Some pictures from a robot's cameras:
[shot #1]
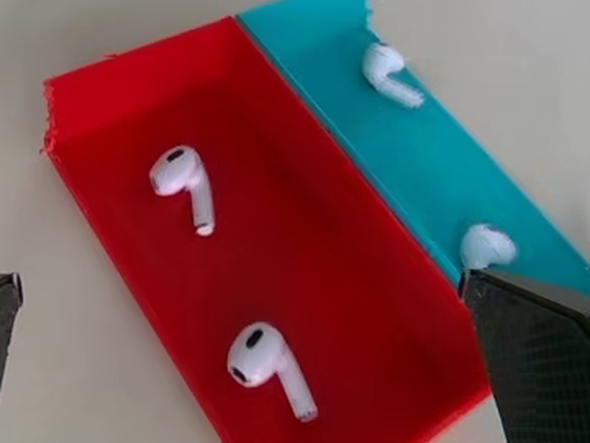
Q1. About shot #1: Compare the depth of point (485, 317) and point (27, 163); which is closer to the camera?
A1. point (485, 317)

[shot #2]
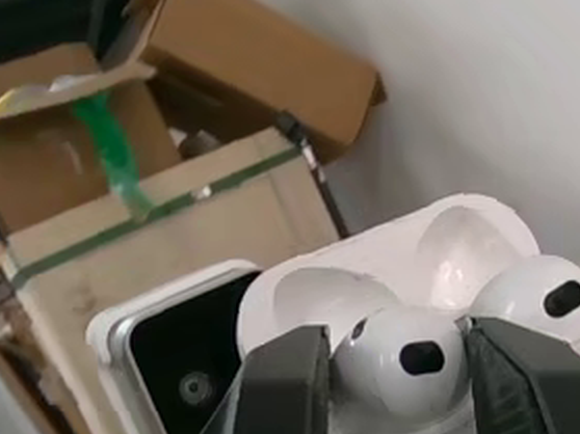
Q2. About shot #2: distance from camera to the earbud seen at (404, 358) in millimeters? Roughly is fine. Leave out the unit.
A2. 96

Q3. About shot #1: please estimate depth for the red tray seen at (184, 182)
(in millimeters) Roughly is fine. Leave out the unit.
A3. 242

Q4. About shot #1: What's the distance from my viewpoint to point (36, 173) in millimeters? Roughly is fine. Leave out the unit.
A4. 233

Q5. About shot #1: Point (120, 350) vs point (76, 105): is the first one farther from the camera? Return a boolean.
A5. False

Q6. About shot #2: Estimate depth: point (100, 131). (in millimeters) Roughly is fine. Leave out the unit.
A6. 1055

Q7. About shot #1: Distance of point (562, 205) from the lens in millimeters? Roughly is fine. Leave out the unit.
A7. 292

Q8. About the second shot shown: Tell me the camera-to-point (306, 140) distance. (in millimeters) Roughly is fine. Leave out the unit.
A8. 1149

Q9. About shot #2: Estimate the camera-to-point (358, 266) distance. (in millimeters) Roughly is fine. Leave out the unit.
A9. 128

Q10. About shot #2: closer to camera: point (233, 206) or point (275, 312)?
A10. point (275, 312)

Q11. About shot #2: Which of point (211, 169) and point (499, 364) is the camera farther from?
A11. point (211, 169)

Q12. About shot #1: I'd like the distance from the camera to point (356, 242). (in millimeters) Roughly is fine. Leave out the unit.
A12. 249

